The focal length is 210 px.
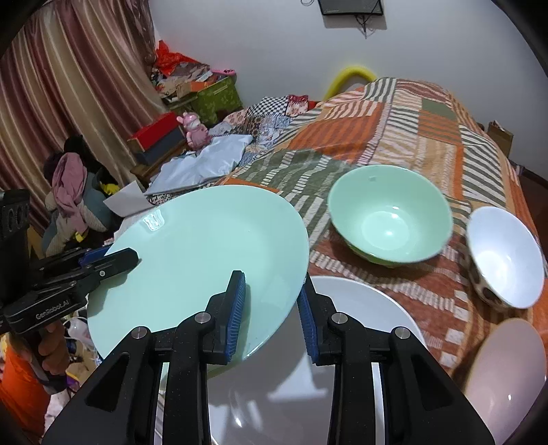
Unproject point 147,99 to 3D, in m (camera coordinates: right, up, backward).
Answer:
(-0.966, 1.024, -1.257)

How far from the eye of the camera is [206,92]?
1260 millimetres

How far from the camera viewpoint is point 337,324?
2.85 inches

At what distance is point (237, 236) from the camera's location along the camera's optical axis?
0.530ft

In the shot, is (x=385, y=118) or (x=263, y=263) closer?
(x=263, y=263)

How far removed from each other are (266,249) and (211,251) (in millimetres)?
47

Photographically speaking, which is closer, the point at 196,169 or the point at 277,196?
the point at 277,196

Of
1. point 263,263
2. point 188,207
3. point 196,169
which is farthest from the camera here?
point 196,169

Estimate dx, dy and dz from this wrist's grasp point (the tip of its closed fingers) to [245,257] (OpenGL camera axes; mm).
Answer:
(-17, 15, -18)

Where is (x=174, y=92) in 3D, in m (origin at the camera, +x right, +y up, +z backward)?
(-0.728, 1.050, -1.294)

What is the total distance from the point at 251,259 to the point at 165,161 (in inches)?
41.67

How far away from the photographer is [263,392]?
0.144 meters

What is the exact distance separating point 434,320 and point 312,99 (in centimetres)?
167.0

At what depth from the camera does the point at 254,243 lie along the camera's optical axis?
5.99 inches

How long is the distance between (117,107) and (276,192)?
65.31 inches

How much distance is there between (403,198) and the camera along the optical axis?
22.9 centimetres

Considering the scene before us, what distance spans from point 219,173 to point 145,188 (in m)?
0.566

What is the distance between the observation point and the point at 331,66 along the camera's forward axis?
3.675ft

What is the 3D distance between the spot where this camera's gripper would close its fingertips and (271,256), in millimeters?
20

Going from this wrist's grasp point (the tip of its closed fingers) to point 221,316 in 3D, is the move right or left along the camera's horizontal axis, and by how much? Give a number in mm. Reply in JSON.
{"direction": "left", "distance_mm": 21}

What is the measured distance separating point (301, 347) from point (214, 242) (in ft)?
0.391

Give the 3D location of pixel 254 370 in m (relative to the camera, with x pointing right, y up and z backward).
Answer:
(-0.012, -0.130, -0.160)

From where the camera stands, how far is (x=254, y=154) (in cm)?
75.7

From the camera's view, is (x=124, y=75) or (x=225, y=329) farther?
(x=124, y=75)

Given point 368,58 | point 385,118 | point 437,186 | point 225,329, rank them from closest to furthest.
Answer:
1. point 225,329
2. point 437,186
3. point 385,118
4. point 368,58

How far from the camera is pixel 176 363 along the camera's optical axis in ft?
0.175

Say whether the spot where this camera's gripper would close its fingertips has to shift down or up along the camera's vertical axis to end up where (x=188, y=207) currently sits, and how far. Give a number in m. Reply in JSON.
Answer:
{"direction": "up", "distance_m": 0.056}
